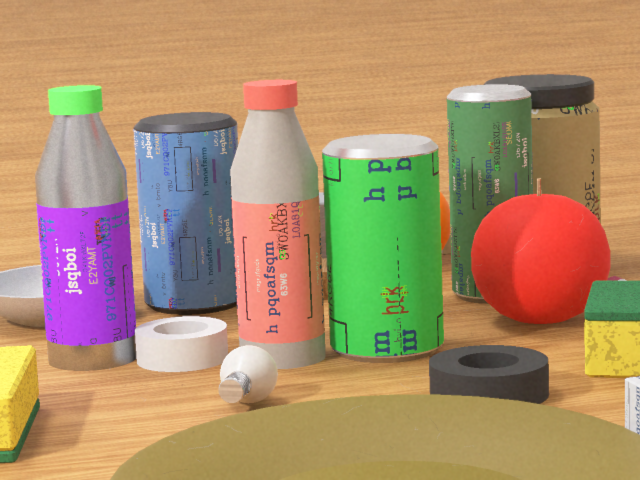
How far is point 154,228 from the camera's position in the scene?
1.174m

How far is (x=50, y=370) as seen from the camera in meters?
1.063

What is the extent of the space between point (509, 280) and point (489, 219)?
0.043m

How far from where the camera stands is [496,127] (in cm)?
115.0

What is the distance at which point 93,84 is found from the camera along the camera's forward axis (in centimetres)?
248.4

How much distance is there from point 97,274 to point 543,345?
259mm

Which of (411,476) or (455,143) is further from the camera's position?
(455,143)

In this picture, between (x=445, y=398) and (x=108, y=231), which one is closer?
(x=445, y=398)

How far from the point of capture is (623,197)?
1.517m

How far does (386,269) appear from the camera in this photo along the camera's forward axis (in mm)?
1033

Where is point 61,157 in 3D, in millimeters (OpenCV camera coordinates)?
(-145, -46, 1040)

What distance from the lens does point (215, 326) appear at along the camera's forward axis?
1.070 metres

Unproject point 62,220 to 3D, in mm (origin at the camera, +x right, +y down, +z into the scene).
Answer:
(-145, -11, 1043)

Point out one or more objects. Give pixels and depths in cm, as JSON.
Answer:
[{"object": "bulb", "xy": [247, 375], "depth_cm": 96.1}]

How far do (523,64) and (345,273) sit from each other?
1.508 meters

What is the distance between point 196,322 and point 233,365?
0.122 meters

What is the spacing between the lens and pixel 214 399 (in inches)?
39.02

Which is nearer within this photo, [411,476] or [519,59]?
[411,476]
